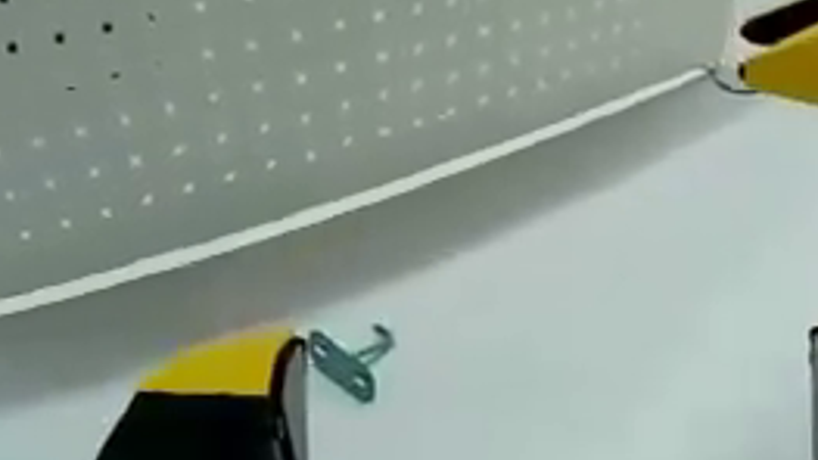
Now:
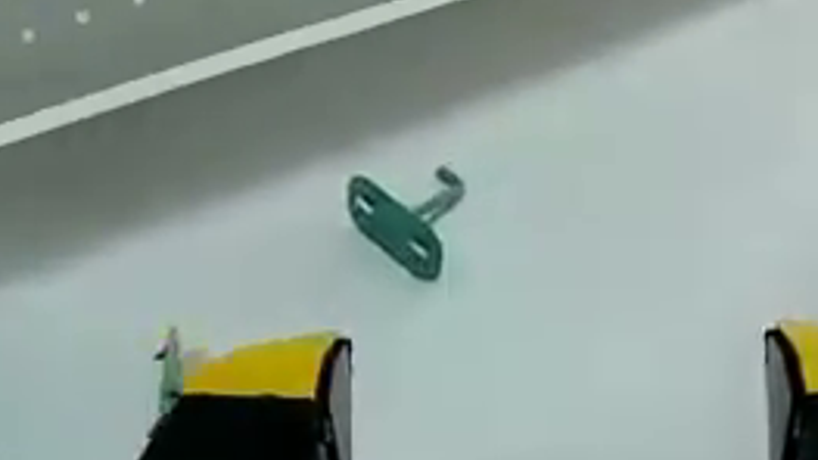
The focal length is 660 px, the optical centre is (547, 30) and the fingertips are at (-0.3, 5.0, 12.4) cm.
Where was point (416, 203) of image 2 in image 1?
[355, 350]
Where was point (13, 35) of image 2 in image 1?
[48, 221]
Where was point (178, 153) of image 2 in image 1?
[170, 315]
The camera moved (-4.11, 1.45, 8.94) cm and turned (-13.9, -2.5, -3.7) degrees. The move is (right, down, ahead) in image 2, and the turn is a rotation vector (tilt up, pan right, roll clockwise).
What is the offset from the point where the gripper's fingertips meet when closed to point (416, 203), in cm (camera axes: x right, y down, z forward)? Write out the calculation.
Same point in image 1: (355, 350)
Lens distortion: too large to triangulate
Depth by eye: about 23.5 cm
Right of the camera: about -4.8 cm
Down from the camera: about 6.4 cm
Offset = (right, down, depth) - fingertips = (-4.8, 6.4, 23.5) - (-0.3, 5.0, 12.4) = (-4.5, 1.4, 11.1) cm
If I closed now, would that point be between the fingertips? no
